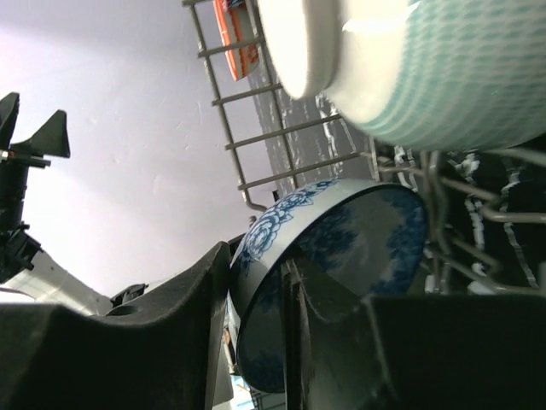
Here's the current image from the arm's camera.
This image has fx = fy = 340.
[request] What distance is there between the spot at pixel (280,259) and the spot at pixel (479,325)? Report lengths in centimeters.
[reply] Best guess: 9.0 cm.
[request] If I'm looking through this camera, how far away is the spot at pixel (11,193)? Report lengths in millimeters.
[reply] Approximately 507 mm.
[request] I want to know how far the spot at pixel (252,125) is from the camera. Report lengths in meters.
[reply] It's roughly 0.910 m from the lens.
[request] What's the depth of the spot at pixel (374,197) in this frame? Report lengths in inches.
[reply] Roughly 6.0 in.
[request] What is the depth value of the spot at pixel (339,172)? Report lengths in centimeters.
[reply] Around 31.7 cm.
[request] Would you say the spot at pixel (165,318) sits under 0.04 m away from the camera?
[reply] No
